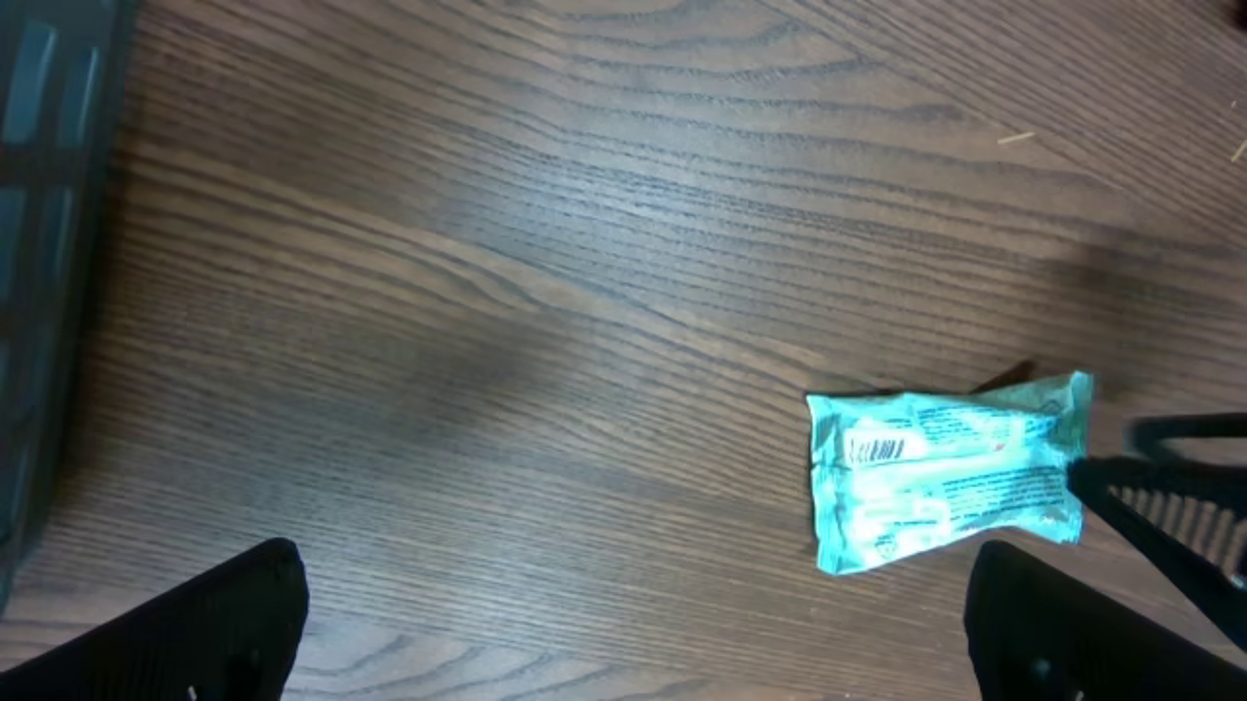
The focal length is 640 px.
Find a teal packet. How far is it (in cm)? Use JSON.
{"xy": [942, 468], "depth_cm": 29.3}
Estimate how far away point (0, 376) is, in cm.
17.0
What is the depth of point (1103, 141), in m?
0.287
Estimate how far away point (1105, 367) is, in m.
0.317
